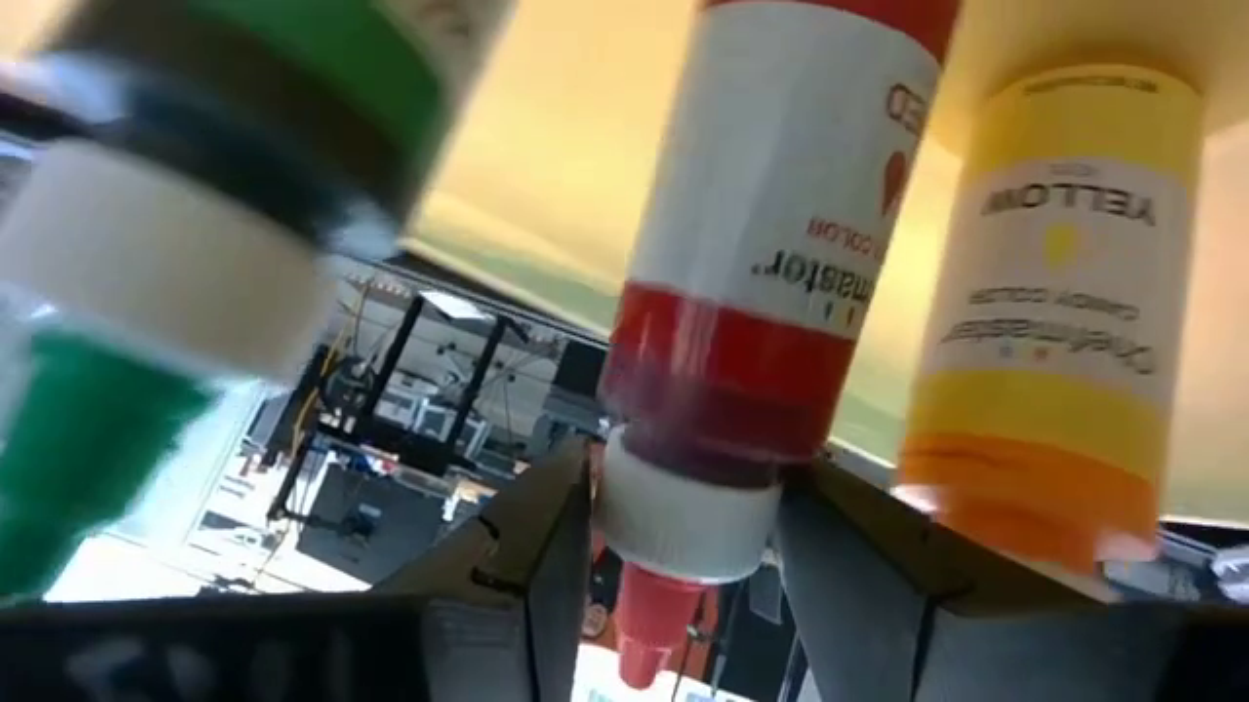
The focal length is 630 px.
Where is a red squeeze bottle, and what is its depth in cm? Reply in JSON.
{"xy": [808, 80], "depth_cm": 7.6}
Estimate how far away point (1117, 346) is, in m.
0.085
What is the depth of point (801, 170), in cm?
7.8
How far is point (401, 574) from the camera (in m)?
0.062
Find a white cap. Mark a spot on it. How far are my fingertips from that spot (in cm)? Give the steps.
Where the fingertips would meet: at (688, 467), depth: about 11.0 cm
White cap: at (687, 527), depth: about 8.7 cm
Forward = object depth - fingertip depth = 8.7 - 11.0 = -2.3 cm
Right of the fingertips: about -0.2 cm
Down from the fingertips: about 0.5 cm
Distance = sqrt(forward^2 + right^2 + down^2) = sqrt((-2.3)^2 + (-0.2)^2 + 0.5^2) = 2.4 cm
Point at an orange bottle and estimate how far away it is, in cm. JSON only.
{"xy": [1035, 447], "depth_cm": 8.3}
